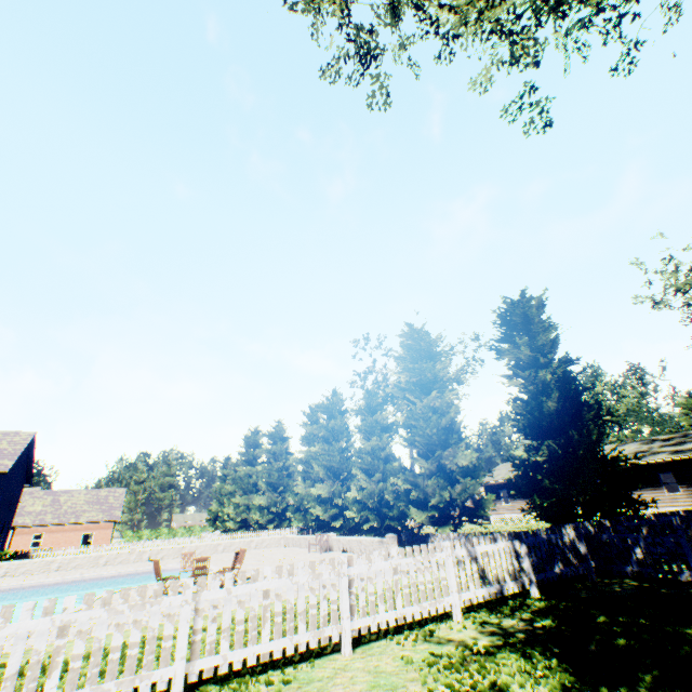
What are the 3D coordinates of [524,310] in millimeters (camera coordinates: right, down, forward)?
(8930, -1754, 17266)

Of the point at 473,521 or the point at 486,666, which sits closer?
the point at 486,666

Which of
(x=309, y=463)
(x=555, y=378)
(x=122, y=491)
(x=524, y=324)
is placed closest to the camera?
(x=555, y=378)

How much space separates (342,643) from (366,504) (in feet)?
61.6

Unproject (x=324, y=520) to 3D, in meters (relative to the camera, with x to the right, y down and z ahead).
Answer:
(-1.66, 13.73, 27.20)

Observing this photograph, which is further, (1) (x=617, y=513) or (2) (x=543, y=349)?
(2) (x=543, y=349)

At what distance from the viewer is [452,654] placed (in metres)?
5.57

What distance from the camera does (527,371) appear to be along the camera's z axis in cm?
1712

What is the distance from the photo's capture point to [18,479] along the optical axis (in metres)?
33.6

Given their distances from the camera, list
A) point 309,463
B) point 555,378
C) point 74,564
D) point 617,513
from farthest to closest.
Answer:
point 309,463, point 74,564, point 555,378, point 617,513

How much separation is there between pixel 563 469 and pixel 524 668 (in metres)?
11.4

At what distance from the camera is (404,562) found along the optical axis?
706cm

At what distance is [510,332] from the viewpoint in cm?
1758

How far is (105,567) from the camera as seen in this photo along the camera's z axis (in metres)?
22.3

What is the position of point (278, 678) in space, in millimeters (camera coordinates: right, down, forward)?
(-992, 4880, 5078)

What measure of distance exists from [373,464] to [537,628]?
17.3 metres

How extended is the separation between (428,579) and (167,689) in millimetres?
4856

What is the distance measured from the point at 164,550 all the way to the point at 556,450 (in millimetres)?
26085

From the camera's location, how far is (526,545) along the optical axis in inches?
349

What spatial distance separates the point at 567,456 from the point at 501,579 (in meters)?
8.47

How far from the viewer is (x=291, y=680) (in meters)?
5.01

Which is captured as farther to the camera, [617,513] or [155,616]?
[617,513]

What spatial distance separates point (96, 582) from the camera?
18766 millimetres
